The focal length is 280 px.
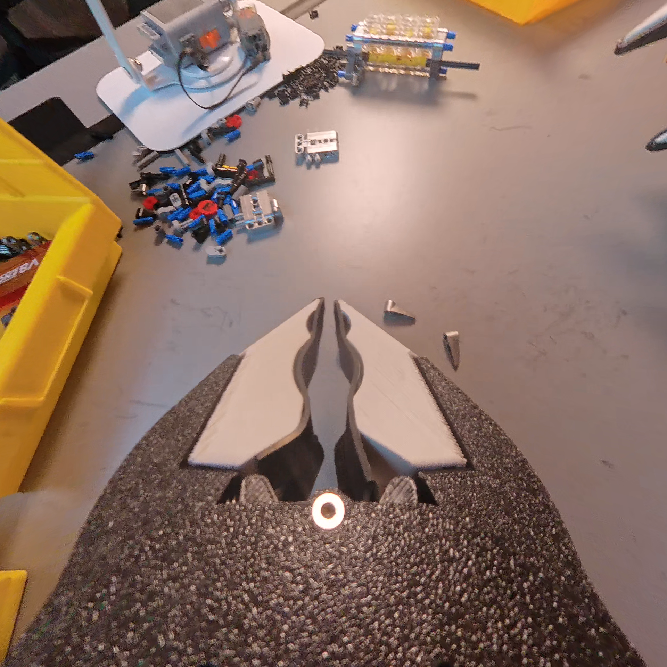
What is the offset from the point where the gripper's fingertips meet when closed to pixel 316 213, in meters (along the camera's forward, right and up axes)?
(0.084, -0.015, 0.087)

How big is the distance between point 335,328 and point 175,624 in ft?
0.558

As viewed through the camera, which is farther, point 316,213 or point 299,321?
point 316,213

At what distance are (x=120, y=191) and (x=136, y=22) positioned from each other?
11.36 inches

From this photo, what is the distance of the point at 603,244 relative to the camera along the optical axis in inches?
8.07

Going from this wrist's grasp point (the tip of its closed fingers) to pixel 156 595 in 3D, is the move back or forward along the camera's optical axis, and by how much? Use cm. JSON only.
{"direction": "back", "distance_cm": 11.1}

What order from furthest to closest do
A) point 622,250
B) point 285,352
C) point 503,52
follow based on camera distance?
point 503,52 → point 622,250 → point 285,352

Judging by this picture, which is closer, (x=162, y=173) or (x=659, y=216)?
(x=659, y=216)

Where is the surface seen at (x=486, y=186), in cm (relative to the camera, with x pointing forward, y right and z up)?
(23.1, 12.6, 12.2)

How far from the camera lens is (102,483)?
0.585ft

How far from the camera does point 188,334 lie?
209mm

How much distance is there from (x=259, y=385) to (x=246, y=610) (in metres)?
0.052

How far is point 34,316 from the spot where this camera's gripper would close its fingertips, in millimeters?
176

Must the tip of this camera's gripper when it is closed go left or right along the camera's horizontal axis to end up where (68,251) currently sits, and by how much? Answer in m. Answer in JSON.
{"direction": "left", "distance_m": 0.170}

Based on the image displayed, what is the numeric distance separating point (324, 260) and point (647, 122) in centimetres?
30.0

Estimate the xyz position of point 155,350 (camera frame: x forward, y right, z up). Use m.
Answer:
(0.207, -0.131, -0.013)

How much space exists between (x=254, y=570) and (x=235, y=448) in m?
0.027

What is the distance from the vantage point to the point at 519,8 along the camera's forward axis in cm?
28.2

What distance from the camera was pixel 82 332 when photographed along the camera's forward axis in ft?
0.669

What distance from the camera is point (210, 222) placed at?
239 mm

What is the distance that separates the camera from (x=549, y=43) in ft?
0.922

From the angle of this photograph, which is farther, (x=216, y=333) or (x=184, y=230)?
(x=184, y=230)

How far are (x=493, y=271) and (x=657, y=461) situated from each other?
143 millimetres

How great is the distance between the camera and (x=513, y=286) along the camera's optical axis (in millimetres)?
200

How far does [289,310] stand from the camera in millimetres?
209

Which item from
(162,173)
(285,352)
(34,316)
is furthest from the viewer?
(162,173)

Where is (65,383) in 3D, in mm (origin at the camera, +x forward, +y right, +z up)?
(204, -195, -36)
